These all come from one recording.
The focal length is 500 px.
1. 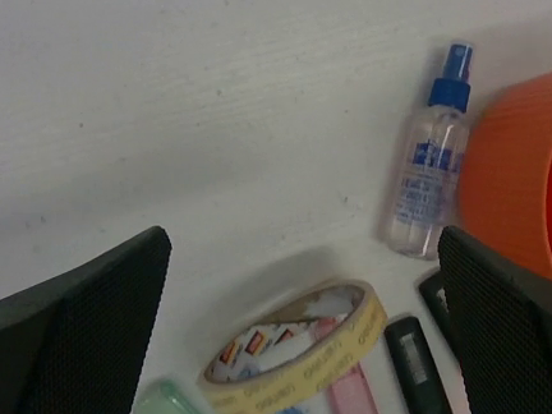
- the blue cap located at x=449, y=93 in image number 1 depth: 28.0 centimeters
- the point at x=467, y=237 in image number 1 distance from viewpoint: 12.7 centimeters
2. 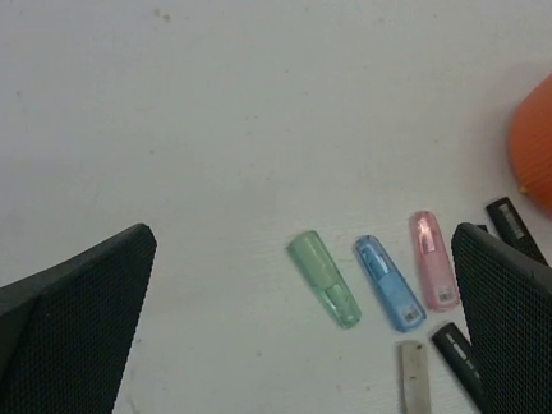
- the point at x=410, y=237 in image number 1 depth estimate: 30.1 centimeters
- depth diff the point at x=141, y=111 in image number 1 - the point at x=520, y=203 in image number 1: 5.2 centimeters
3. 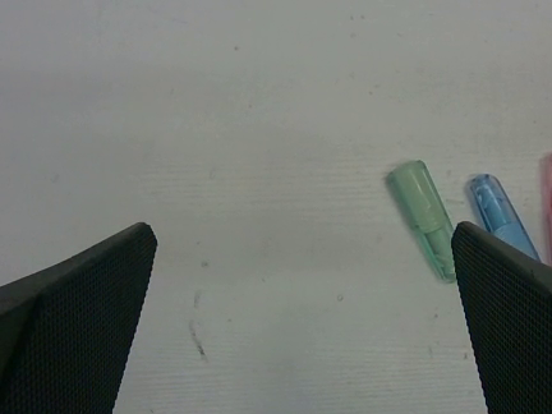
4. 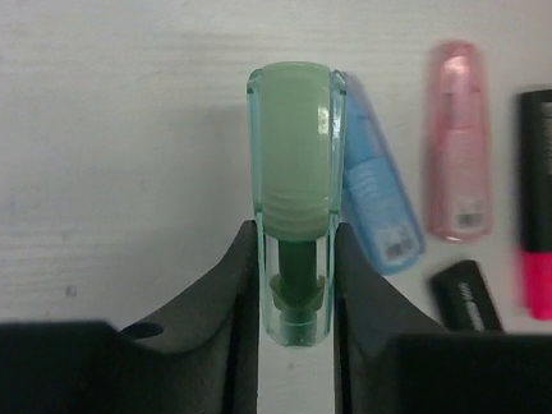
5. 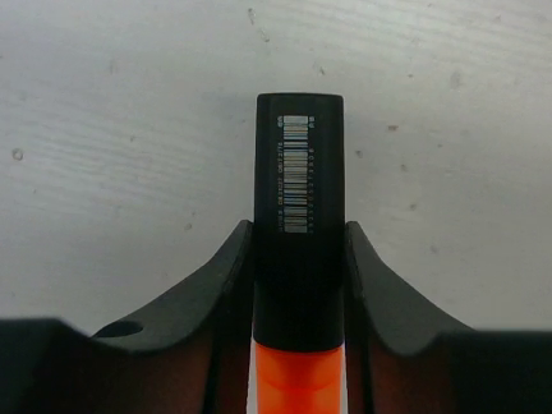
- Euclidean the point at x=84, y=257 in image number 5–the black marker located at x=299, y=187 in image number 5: 10.1 centimeters
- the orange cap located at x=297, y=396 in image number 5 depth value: 14.4 centimeters
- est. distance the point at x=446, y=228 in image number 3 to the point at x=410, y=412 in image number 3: 12.2 centimeters
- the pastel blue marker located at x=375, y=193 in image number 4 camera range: 19.6 centimeters
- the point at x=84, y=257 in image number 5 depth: 19.5 centimeters
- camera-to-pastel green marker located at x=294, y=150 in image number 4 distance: 13.4 centimeters
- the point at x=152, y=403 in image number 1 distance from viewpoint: 29.4 centimeters
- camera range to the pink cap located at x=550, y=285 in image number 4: 21.7 centimeters
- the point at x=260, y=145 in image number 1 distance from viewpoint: 29.1 centimeters
